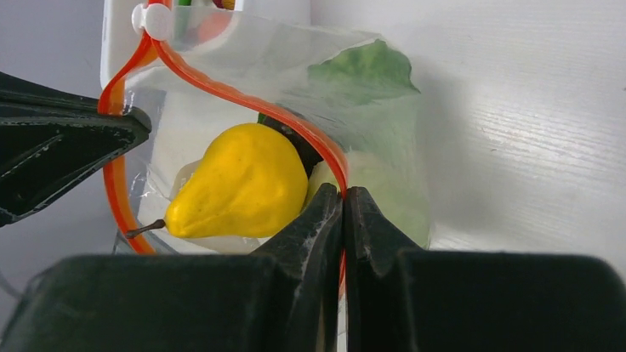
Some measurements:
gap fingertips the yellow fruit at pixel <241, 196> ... 76 mm
